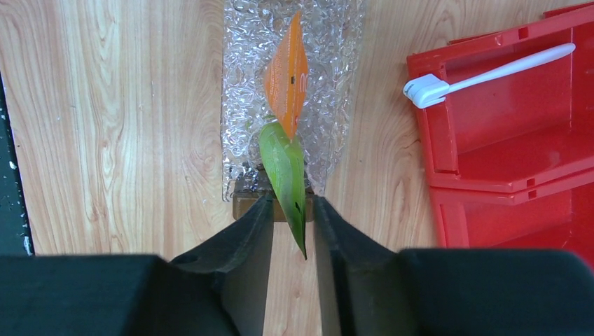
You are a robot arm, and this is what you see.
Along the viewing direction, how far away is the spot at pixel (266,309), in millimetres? 335
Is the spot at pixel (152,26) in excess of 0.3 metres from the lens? No
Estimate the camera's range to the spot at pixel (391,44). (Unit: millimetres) 268
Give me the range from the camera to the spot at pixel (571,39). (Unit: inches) 10.9
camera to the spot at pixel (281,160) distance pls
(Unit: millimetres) 151
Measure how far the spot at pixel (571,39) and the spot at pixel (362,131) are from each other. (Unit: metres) 0.211
